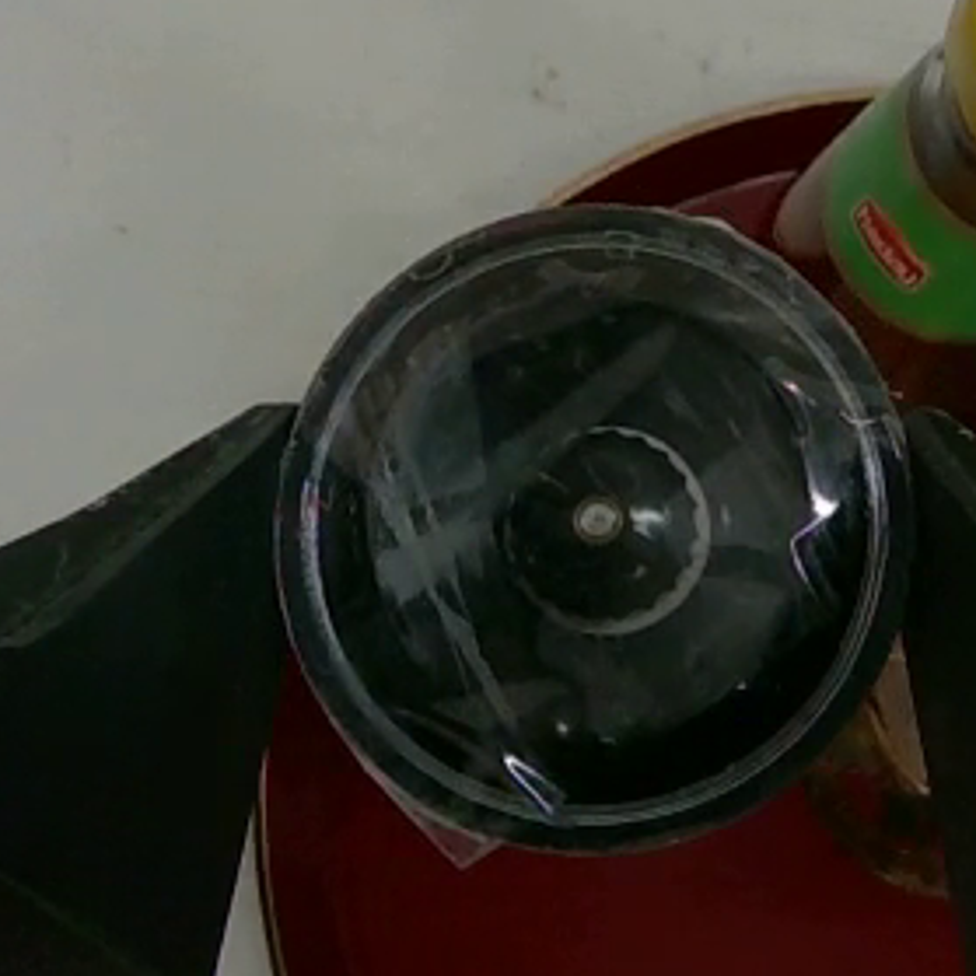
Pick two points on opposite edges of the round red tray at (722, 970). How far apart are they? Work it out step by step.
Real size ~ 13.7 cm
Edges: (264, 890), (893, 890)
Apparent size = 893 - 264 = 629 px
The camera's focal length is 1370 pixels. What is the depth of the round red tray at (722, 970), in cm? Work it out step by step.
Depth = focal length * real size / apparent size = 1370 * 13.7 / 629 = 29.8 cm
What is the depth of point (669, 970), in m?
0.29
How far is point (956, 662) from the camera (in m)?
0.11
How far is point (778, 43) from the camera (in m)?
0.36
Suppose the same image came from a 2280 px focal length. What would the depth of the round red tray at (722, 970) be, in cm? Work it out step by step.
Depth = focal length * real size / apparent size = 2280 * 13.7 / 629 = 49.7 cm
